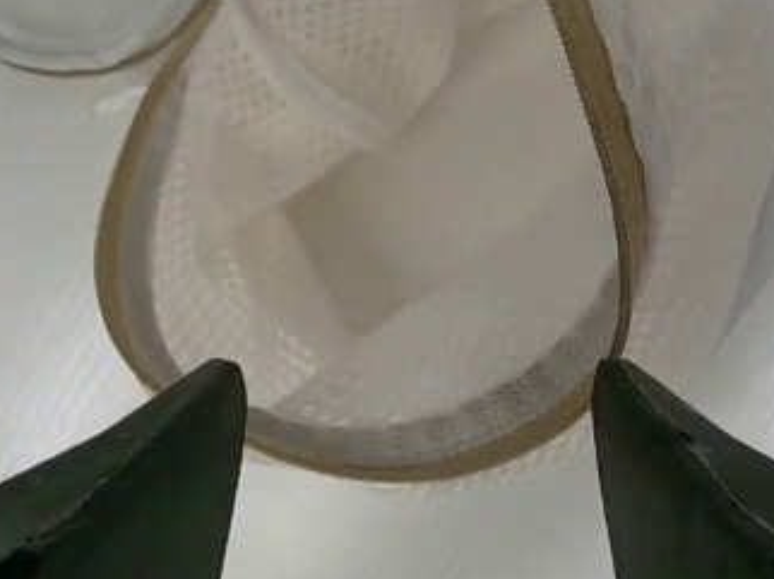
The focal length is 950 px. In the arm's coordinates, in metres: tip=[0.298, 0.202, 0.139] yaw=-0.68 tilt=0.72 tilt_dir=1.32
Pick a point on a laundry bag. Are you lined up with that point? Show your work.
Laundry bag: pixel (448, 157)
Where the gripper would land, going straight down: (572, 229)
Offset right in the picture: about -0.036 m
Offset up in the picture: about 0.018 m
Picture right, in the arm's axes = (cos(yaw), sin(yaw)) = (cos(-0.68), sin(-0.68)) = (0.778, -0.629)
Picture up, in the arm's axes = (-sin(yaw), cos(yaw)) = (0.629, 0.778)
Move = offset right * picture right + offset up * picture up = -0.036 * (0.778, -0.629) + 0.018 * (0.629, 0.778) = (-0.017, 0.037) m
Goal = tip + move = (0.298, 0.202) + (-0.017, 0.037) = (0.281, 0.239) m
Length of the move = sqrt((-0.017)^2 + 0.037^2) = 0.041 m
Lined up (within 0.02 m)? 0.041 >= 0.02, so no
